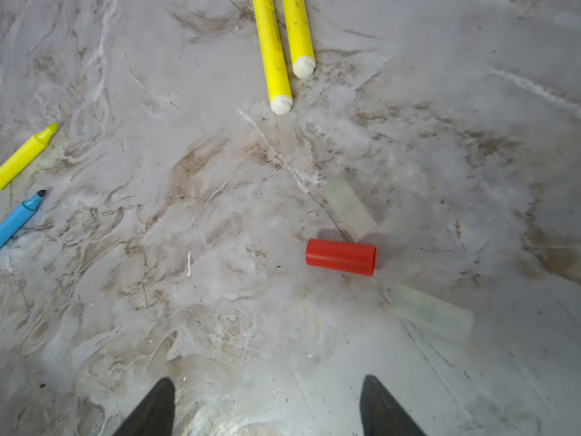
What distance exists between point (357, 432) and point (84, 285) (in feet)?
0.813

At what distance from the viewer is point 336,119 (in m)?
0.196

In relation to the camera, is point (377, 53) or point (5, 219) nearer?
point (377, 53)

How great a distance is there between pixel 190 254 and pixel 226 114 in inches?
4.19

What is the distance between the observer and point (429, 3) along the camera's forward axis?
7.45 inches

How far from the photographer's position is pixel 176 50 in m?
0.258

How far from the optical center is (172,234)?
0.225 metres

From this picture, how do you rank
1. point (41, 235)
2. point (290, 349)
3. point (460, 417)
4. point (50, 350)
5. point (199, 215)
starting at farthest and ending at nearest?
point (41, 235) → point (50, 350) → point (199, 215) → point (290, 349) → point (460, 417)

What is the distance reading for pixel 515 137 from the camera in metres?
0.161

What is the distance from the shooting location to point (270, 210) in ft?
0.657

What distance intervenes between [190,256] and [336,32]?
18.3 centimetres

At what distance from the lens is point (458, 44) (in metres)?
0.179

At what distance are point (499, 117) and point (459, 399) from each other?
13.8 cm

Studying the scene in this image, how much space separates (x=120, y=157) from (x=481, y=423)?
0.313 metres

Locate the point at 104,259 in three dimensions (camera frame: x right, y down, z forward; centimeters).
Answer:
(-16.8, 3.5, 24.6)

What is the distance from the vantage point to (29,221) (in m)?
0.294

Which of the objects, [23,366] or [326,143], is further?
[23,366]

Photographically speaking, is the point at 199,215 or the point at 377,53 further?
the point at 199,215

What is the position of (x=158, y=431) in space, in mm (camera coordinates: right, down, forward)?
(-37, 56, 76)

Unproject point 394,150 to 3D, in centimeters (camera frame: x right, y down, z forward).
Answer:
(6.1, -3.7, 18.0)

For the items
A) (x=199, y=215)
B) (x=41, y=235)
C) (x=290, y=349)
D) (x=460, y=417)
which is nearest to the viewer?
(x=460, y=417)

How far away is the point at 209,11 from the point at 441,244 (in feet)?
0.830

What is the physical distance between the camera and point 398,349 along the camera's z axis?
0.160 m
